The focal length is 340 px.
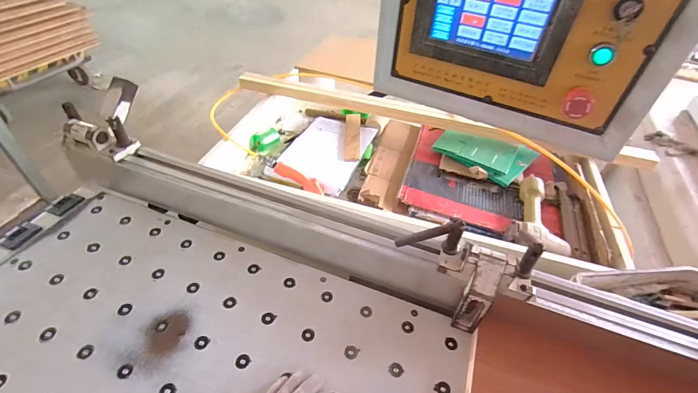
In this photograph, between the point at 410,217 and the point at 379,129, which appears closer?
the point at 410,217

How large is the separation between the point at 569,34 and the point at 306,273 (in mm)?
564

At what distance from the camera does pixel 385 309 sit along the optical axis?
2.032 feet

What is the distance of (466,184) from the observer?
948 mm

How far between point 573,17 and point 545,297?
0.410 m

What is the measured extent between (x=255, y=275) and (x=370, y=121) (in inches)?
26.45

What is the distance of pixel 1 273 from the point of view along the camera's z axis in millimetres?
640

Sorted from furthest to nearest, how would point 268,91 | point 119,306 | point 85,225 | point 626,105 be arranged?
point 268,91 > point 85,225 > point 119,306 > point 626,105

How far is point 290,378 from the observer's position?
51.6cm

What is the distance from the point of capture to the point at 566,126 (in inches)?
19.69

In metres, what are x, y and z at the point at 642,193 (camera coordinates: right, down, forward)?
(0.911, -0.009, 1.030)

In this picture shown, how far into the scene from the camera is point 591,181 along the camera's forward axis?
0.906 meters

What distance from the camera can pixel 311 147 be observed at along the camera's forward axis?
1029 millimetres

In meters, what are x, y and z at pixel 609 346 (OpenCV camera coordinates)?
(0.417, 0.240, 0.536)

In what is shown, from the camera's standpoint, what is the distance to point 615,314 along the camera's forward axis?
21.51 inches

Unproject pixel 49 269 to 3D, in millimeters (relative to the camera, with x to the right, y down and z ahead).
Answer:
(-544, 132, 647)

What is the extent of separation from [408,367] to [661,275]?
1.699 ft

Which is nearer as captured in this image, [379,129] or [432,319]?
[432,319]

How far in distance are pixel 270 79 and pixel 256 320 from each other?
31.86 inches

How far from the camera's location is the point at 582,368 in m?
0.529

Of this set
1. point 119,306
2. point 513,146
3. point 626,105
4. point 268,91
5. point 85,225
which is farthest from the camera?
point 268,91

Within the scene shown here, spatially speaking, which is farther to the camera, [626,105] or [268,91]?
[268,91]

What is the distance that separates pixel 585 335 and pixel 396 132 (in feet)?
2.527
